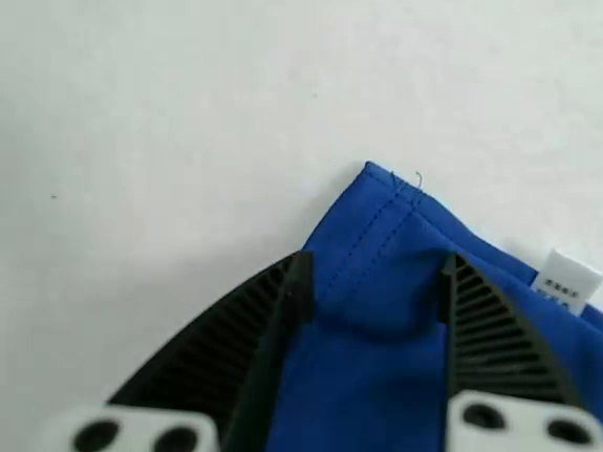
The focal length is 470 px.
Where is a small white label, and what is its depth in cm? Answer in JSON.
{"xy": [566, 281], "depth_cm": 13.8}
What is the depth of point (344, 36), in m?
0.15
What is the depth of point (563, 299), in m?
0.14
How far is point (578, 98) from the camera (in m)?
0.14
